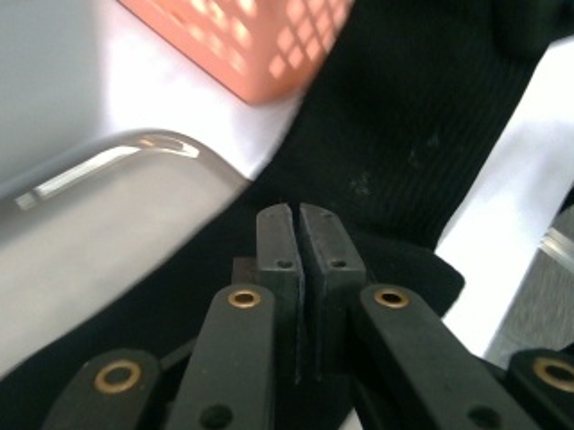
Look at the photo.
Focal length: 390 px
Input: How far does the point at x=356, y=162 lie from the point of view of this shot?
A: 10 centimeters
B: 17 centimeters
C: 29 centimeters
Output: B
Input: Depth of the point at x=469, y=248 from the viewer?
A: 20 centimeters
B: 65 centimeters
C: 44 centimeters
D: 30 centimeters
Output: A
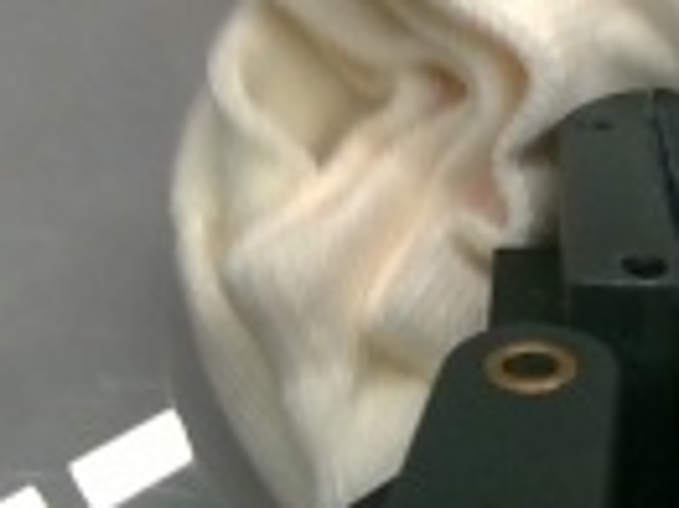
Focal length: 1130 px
Input: How far does the point at x=520, y=142 lie from the point of view of this shot?
A: 5 centimeters
B: 15 centimeters
C: 9 centimeters
D: 3 centimeters
Output: C
Input: Depth of the sock @ x=396, y=23 from the viewer?
A: 9 centimeters
B: 16 centimeters
Output: A
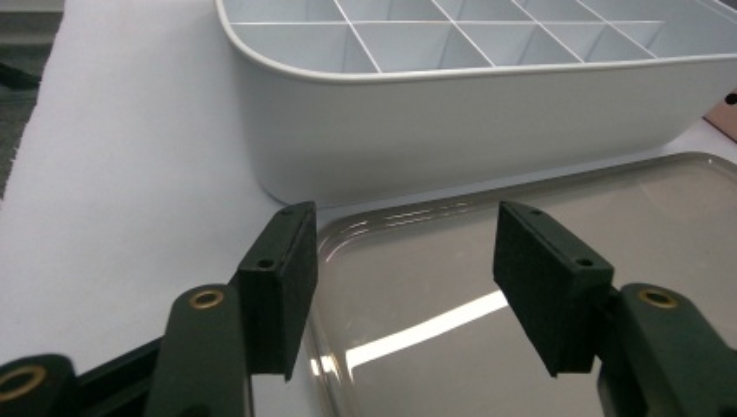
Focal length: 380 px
Input: How far does the white compartment tray @ x=470, y=112 lie from the point of view of this shot?
A: 30 centimeters
B: 15 centimeters
C: 114 centimeters
D: 59 centimeters
Output: B
Input: Depth of the point at x=388, y=391 from the viewer?
A: 14 centimeters
B: 3 centimeters
C: 7 centimeters
Output: A
